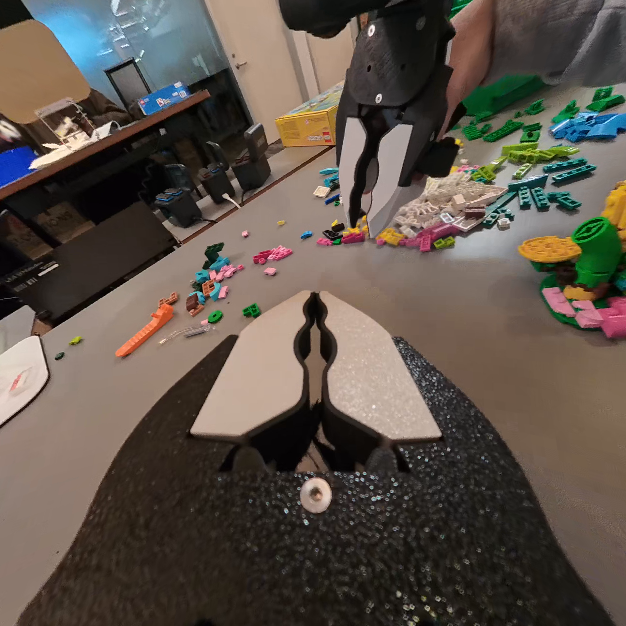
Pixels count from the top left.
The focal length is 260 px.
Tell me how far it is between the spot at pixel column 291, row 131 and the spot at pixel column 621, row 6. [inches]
about 22.2 inches

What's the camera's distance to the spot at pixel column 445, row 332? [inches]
about 7.2 inches

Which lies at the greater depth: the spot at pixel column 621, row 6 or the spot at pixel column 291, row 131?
the spot at pixel column 291, row 131

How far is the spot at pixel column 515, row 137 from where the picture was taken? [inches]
about 13.1 inches

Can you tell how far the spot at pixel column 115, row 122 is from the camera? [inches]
about 56.5 inches

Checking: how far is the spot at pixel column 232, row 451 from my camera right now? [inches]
about 2.4 inches

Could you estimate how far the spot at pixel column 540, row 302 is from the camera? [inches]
about 6.9 inches

